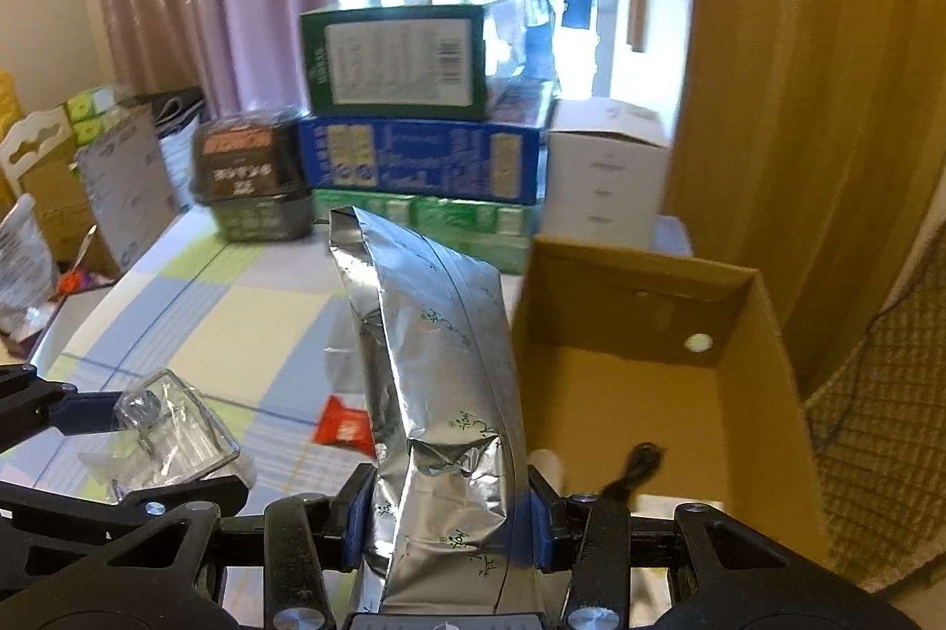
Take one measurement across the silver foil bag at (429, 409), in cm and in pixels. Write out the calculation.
True size ≈ 3.5 cm
Opposite edges: (370, 414), (519, 404)
Size in pixels = √((519 − 370)² + (414 − 404)²) = 149 px
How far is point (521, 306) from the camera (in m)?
0.384
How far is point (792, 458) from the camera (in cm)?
26.7
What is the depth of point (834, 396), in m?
0.678
